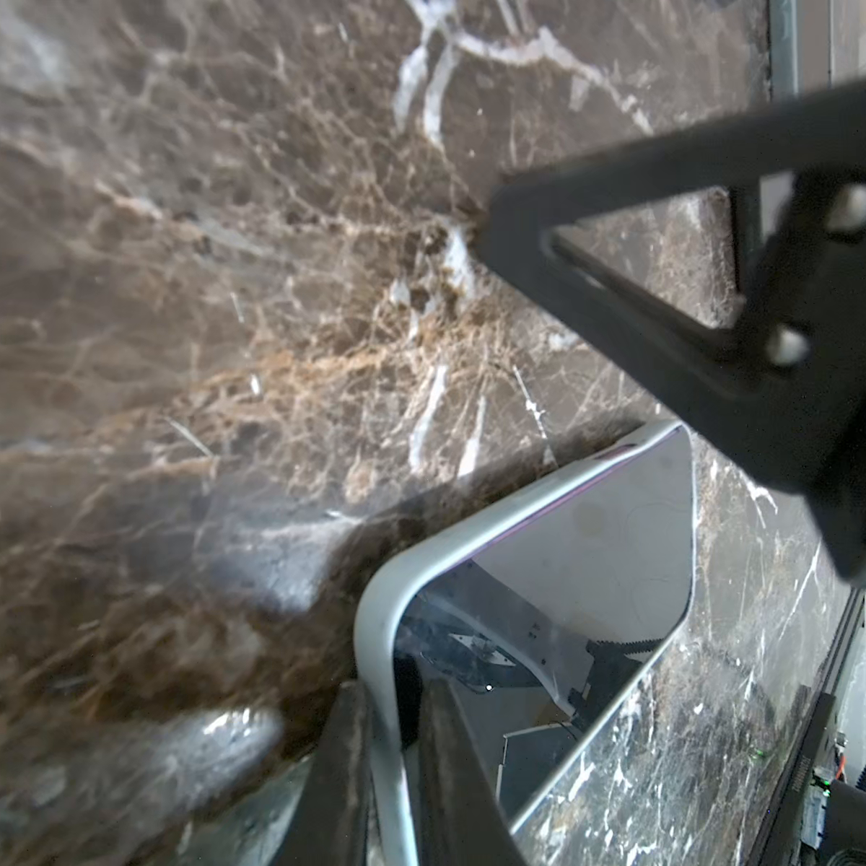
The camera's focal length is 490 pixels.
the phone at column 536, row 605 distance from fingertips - 4.6 centimeters
